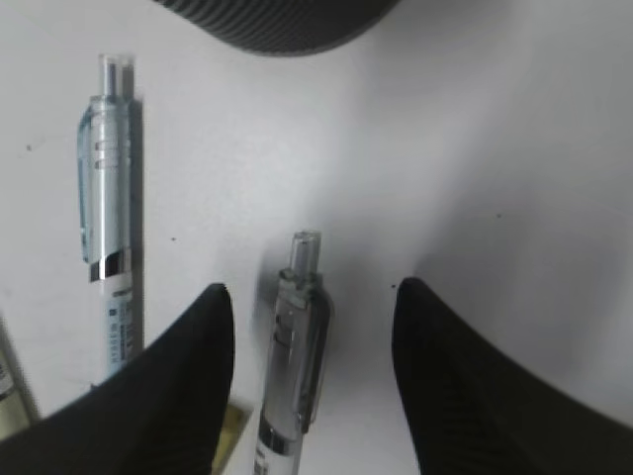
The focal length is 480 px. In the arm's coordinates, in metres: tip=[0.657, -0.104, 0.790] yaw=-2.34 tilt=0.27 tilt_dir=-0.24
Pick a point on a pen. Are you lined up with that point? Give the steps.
Pen: pixel (294, 346)
Where the gripper would land: (315, 315)
Offset right in the image ≈ -0.006 m
Offset up in the image ≈ -0.008 m
Image right, in the arm's axes = (cos(yaw), sin(yaw)) = (cos(-2.34), sin(-2.34)) = (-0.696, -0.718)
Image up, in the arm's axes = (-sin(yaw), cos(yaw)) = (0.718, -0.696)
Move = offset right · image right + offset up · image up = -0.006 · (-0.696, -0.718) + (-0.008) · (0.718, -0.696) = (-0.002, 0.010) m
Target = tip + move = (0.657, -0.104) + (-0.002, 0.010) = (0.655, -0.094) m
Distance to move = √((-0.002)² + 0.010²) = 0.010 m
Lined up (within 0.02 m)? 0.010 < 0.02, so yes
